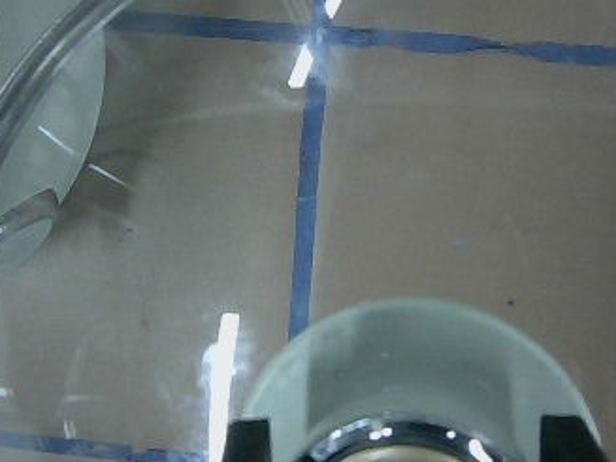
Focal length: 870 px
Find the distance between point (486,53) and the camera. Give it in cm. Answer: Its depth is about 41.6 centimetres.
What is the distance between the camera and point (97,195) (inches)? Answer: 17.0 inches.
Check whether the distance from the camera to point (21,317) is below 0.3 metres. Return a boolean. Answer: False
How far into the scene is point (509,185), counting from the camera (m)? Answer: About 0.433 metres from the camera.
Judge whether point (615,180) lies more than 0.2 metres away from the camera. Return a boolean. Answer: True
